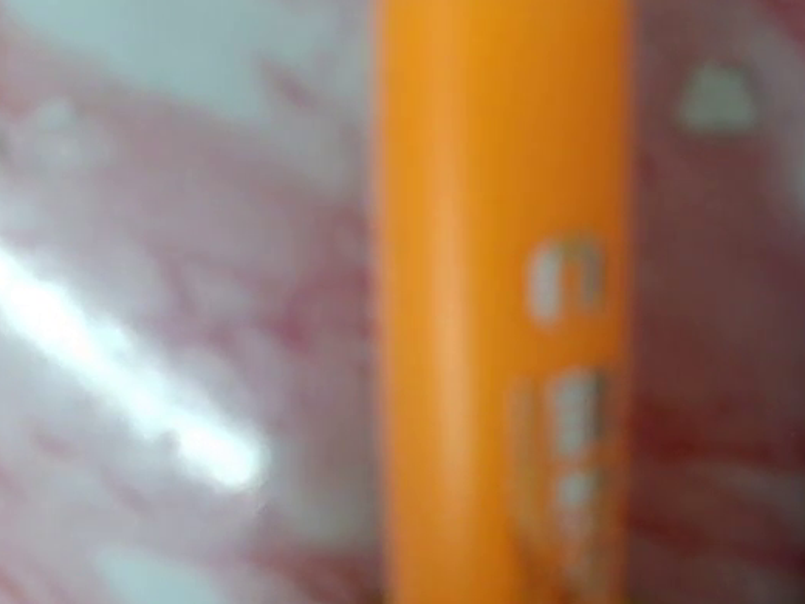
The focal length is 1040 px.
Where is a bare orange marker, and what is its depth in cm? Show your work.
Pixel: (496, 174)
Edge pixels: (375, 279), (630, 279)
Size in the image = 630 - 375 = 255 px
Physical size ~ 1.5 cm
Depth = focal length * physical size / size in the image = 1040 * 1.5 / 255 = 6.1 cm
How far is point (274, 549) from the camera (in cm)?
9.5
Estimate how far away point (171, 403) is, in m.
0.094
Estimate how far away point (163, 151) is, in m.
0.091
